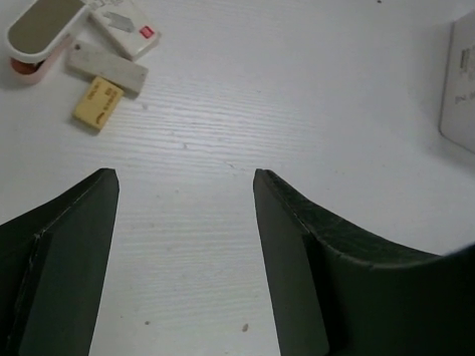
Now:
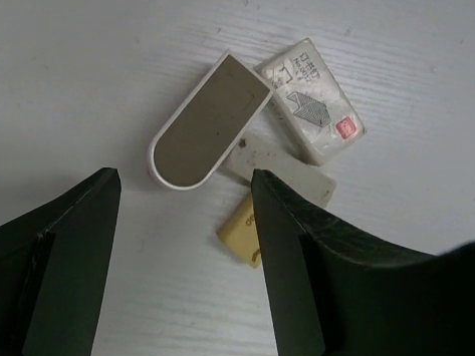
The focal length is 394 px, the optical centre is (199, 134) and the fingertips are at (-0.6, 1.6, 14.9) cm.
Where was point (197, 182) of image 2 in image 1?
[42, 49]
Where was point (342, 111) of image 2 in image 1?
[142, 22]
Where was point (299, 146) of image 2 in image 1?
[118, 49]
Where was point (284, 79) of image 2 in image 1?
[99, 4]
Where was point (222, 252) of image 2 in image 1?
[75, 127]
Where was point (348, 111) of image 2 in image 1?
[147, 22]
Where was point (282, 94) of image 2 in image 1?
[99, 14]
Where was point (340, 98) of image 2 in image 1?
[140, 15]
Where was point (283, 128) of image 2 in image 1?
[104, 37]
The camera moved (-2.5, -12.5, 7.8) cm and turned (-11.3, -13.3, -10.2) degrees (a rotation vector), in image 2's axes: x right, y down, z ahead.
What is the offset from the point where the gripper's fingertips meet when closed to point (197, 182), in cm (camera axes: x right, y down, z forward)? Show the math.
Same point in image 1: (42, 49)
Lens distortion: small
Without the rotation = (42, 49) rotated by (11.3, 13.3, 10.2) degrees = (158, -49)
Parallax in y = -49 - 182 = -231 px
Pixels from centre = -49 - 134 = -183 px
Depth = (focal length * move down - pixels from centre * move ahead) / parallax = (394 * (-12.5) - (-183) * 7.8) / (-231) = (-4925 - (-1427.4)) / (-231) = -3497.6 / (-231) = 15.1 cm
Right of the camera = (x - centre x) * depth / focal length = (197 - 199) * 15.1 / 394 = -0.1 cm
Down from the camera = (y - centre y) * depth / focal length = (182 - 134) * 15.1 / 394 = 1.8 cm
Offset = (right, down, depth) - fingertips = (-0.1, 1.8, 15.1) - (-0.6, 1.6, 14.9) = (0.5, 0.2, 0.2) cm
Would the fingertips close on that exact spot? yes
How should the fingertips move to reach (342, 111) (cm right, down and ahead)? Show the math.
Same point in image 1: (142, 22)
Lens distortion: small
Without the rotation = (142, 22) rotated by (11.3, 13.3, 10.2) degrees = (263, -69)
Parallax in y = -69 - 111 = -180 px
Pixels from centre = -69 - 134 = -203 px
Depth = (focal length * move down - pixels from centre * move ahead) / parallax = (394 * (-12.5) - (-203) * 7.8) / (-180) = (-4925 - (-1583.4)) / (-180) = -3341.6 / (-180) = 18.6 cm
Right of the camera = (x - centre x) * depth / focal length = (342 - 199) * 18.6 / 394 = 6.8 cm
Down from the camera = (y - centre y) * depth / focal length = (111 - 134) * 18.6 / 394 = -1.1 cm
Offset = (right, down, depth) - fingertips = (6.8, -1.1, 18.6) - (-0.6, 1.6, 14.9) = (7.4, -2.7, 3.7) cm
Would the fingertips close on that exact spot? no
